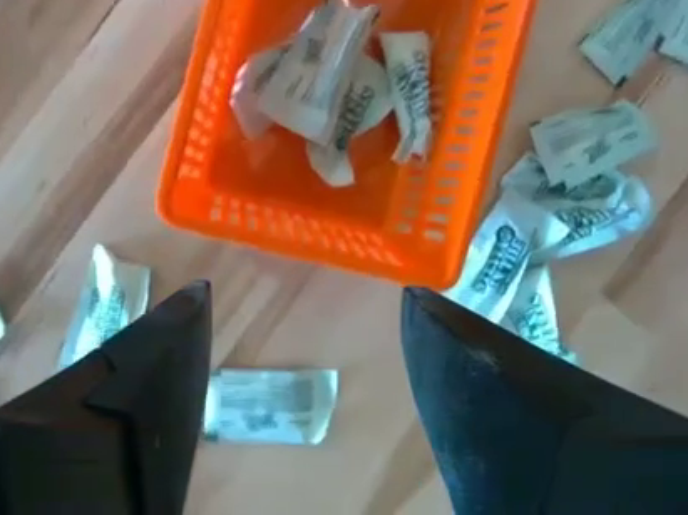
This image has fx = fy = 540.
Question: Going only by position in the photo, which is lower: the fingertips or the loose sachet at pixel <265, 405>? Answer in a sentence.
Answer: The loose sachet at pixel <265, 405> is lower in the photo.

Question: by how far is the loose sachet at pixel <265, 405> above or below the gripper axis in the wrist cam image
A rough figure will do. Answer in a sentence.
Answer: The TCP, moving up or down in the tool frame to center on the loose sachet at pixel <265, 405>, needs to go 4 inches down.

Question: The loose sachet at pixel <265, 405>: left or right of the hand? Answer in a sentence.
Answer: With the gripper as reference, the loose sachet at pixel <265, 405> sits to the left.

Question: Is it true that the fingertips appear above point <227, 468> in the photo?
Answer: Yes.

